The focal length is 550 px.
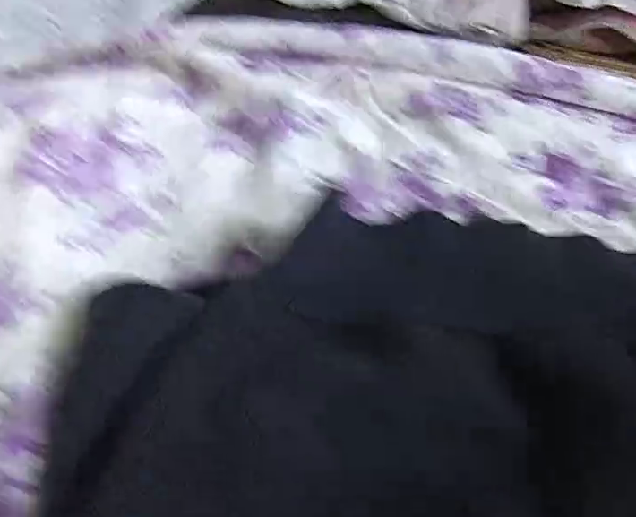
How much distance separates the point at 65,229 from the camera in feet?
0.729

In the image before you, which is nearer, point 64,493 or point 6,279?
point 64,493

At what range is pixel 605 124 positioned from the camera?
0.890ft

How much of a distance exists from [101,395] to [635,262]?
0.198 metres

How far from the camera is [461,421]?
0.469 feet

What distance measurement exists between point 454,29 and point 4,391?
0.427 m

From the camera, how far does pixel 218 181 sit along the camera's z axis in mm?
252

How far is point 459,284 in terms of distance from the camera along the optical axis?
180mm

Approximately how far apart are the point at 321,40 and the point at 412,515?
0.295m

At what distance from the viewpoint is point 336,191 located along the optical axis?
24.1cm

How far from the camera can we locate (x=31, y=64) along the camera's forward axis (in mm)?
414

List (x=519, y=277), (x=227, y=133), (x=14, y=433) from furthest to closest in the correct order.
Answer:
(x=227, y=133) → (x=519, y=277) → (x=14, y=433)

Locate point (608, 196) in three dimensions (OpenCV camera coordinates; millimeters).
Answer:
(137, -36, 237)

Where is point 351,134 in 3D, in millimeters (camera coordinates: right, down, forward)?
(16, -62, 269)

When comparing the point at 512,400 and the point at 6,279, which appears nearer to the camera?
the point at 512,400

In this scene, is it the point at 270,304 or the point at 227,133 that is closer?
the point at 270,304

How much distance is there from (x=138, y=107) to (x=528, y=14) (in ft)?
1.102

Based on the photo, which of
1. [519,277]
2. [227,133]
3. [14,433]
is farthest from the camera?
[227,133]

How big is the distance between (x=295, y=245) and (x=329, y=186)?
51 millimetres

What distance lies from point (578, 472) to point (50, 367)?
0.165 meters

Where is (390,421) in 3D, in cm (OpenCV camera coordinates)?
(2.0, 4.4, 14.3)

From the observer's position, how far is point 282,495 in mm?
122

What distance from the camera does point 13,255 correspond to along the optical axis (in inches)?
8.19
